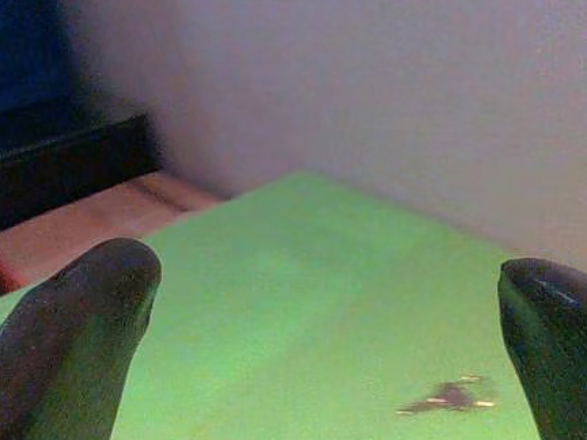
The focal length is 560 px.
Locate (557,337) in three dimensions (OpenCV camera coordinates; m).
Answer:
(0.038, 0.017, 0.080)

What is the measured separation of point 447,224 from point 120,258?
555 millimetres

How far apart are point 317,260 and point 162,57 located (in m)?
0.472

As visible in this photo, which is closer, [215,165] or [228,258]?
[228,258]

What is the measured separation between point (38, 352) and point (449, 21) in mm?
524

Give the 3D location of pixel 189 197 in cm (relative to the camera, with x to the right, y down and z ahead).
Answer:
(-16.4, -3.4, 86.7)

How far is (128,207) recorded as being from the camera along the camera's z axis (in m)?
0.846

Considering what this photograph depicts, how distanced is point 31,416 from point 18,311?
0.058 feet

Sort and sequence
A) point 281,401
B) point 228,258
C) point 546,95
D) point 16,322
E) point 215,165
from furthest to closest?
point 215,165
point 228,258
point 546,95
point 281,401
point 16,322

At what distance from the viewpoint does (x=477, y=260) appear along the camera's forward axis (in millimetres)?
553

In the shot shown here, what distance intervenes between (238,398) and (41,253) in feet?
1.568

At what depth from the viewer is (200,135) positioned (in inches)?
34.02

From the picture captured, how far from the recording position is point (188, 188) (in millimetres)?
892

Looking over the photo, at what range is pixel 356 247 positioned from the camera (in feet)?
1.879

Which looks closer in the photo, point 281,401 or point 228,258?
point 281,401

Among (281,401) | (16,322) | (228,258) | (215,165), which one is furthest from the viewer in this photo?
(215,165)

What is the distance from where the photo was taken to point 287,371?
425mm

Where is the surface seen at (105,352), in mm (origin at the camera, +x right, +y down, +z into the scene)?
(-27, 19, 79)

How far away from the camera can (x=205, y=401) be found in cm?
39.9

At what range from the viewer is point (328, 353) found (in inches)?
17.38

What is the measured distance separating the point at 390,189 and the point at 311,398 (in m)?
0.311

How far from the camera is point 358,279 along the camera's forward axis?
52.7 centimetres

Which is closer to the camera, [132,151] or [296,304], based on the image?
[296,304]
